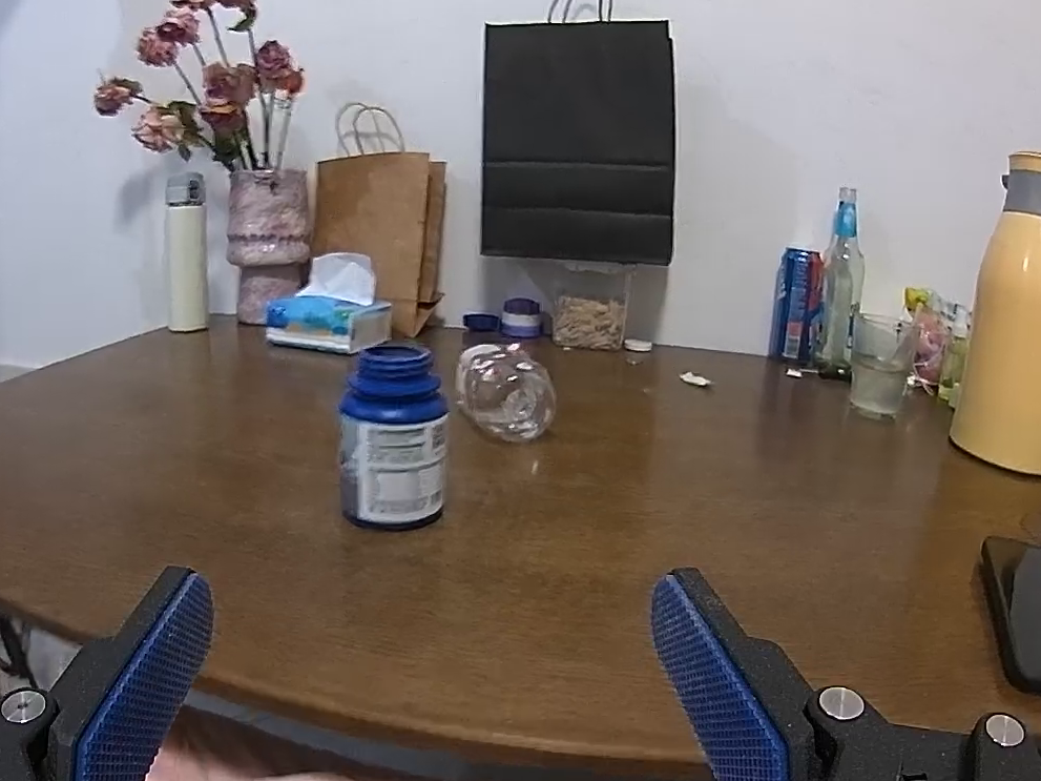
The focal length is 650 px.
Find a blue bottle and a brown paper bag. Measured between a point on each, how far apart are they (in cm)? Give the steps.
Blue bottle: pixel (392, 413), depth ≈ 35.4 cm
Brown paper bag: pixel (375, 204), depth ≈ 91.0 cm
Gap in the image plane ≈ 29.2 cm
Depth gap = 91.0 - 35.4 = 55.6 cm
Total distance = sqrt(gap in the image plane^2 + depth gap^2) = sqrt(29.2^2 + 55.6^2) = 62.8 cm
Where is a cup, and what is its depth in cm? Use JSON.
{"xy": [882, 342], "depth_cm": 57.7}
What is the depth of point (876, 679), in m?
0.221
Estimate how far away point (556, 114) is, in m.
0.767
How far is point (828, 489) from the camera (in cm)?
42.5
